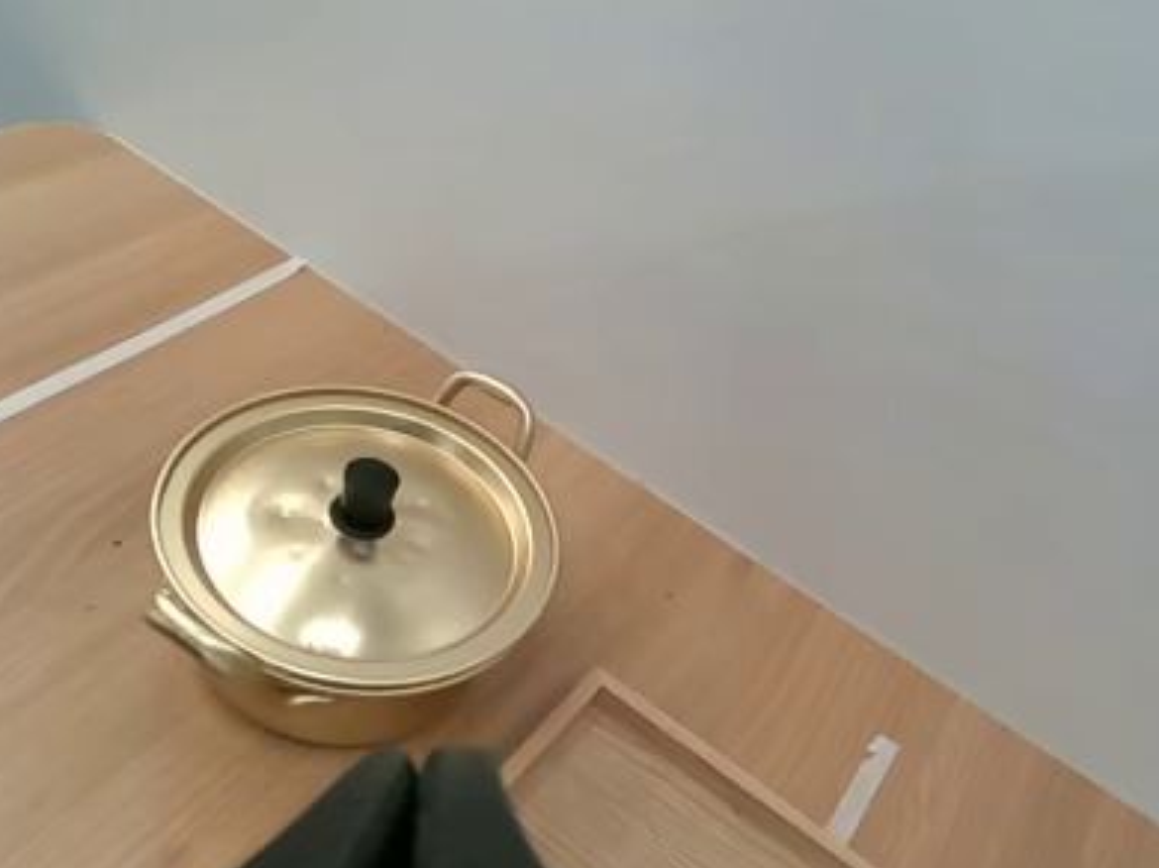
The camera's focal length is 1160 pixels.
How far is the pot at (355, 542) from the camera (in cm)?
48.2
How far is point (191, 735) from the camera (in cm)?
47.7
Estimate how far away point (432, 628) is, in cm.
45.9
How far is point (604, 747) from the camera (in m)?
0.514
